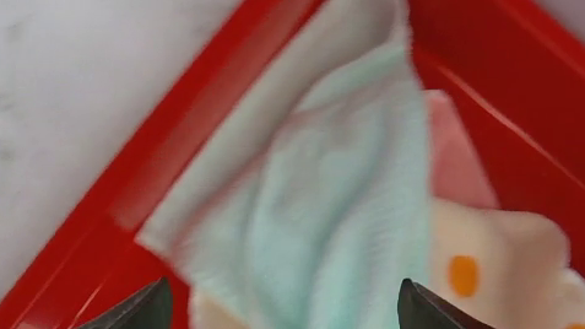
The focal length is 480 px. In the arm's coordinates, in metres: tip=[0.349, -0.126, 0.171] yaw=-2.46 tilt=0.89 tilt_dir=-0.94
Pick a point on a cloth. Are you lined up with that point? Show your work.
Cloth: pixel (294, 220)
Where the gripper would land if lowered vertically: (273, 271)
Gap right in the image ≈ 0.013 m
Gap up in the image ≈ 0.027 m
Image right, in the arm's axes = (cos(yaw), sin(yaw)) = (cos(-2.46), sin(-2.46)) = (-0.777, -0.630)
Image up, in the arm's axes = (-sin(yaw), cos(yaw)) = (0.630, -0.777)
Move = gap right × image right + gap up × image up = 0.013 × (-0.777, -0.630) + 0.027 × (0.630, -0.777) = (0.007, -0.029) m
New position = tip + move = (0.349, -0.126) + (0.007, -0.029) = (0.356, -0.155) m
Distance to move = √(0.007² + (-0.029)²) = 0.030 m
Lined up (within 0.02 m)? 0.030 ≥ 0.02, so no
